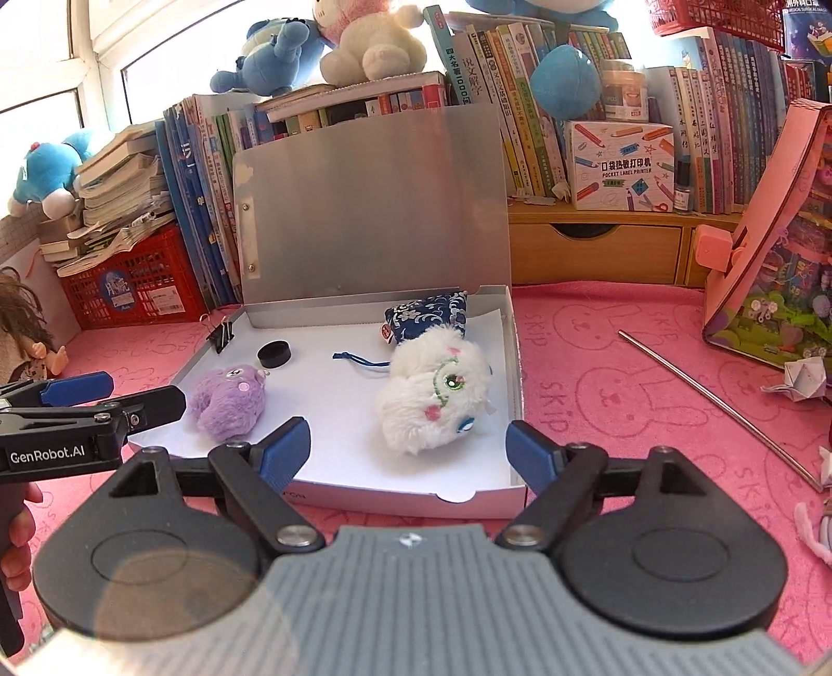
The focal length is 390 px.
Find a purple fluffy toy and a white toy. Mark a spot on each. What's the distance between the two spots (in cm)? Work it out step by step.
Purple fluffy toy: pixel (226, 404), depth ~ 26.8 cm
White toy: pixel (434, 395), depth ~ 23.7 cm
Gap in the image plane ~ 15.6 cm
Depth gap = 26.8 - 23.7 = 3.1 cm
Distance = sqrt(gap in the image plane**2 + depth gap**2) = sqrt(15.6**2 + 3.1**2) = 15.9 cm
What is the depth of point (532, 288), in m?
0.399
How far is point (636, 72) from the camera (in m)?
0.283
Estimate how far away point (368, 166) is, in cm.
37.2
